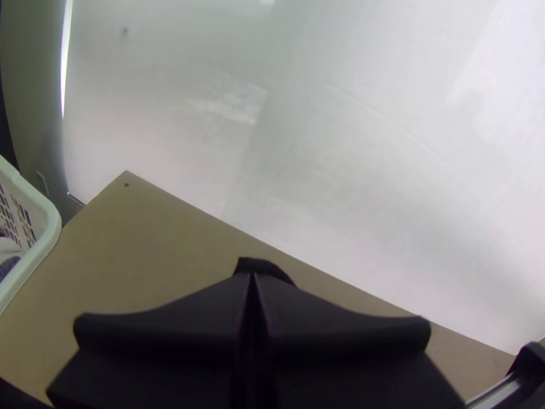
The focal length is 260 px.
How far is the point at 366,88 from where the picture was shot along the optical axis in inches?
12.57

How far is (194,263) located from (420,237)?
15.63 inches

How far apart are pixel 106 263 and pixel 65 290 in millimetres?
62

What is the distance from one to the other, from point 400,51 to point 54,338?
0.531m

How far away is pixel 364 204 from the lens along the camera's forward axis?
1.409 feet

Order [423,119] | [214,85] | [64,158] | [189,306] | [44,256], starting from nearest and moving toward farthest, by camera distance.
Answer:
[189,306]
[44,256]
[423,119]
[214,85]
[64,158]

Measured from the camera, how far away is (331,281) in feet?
1.219

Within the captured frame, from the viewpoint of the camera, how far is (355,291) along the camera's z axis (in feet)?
1.226

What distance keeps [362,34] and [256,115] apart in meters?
0.203

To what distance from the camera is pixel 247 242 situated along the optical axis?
0.362 meters

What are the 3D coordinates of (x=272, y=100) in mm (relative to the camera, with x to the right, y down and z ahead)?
(1, -155, 368)

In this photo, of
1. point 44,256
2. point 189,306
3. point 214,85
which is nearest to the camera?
point 189,306

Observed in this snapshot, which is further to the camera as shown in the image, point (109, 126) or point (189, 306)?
point (109, 126)

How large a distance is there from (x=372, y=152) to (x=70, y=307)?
1.471ft

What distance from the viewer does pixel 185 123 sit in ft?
1.408

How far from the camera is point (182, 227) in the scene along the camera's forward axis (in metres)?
0.337

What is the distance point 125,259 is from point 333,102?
34.5 centimetres

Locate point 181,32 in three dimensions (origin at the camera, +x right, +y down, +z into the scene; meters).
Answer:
(-0.136, -0.273, 0.327)

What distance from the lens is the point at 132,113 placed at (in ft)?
1.449

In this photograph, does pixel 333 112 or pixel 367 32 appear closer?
pixel 367 32

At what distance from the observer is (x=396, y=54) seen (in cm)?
27.8

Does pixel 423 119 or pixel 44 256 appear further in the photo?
pixel 423 119

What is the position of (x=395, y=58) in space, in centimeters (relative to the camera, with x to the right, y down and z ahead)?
(16.8, -19.3, 28.2)
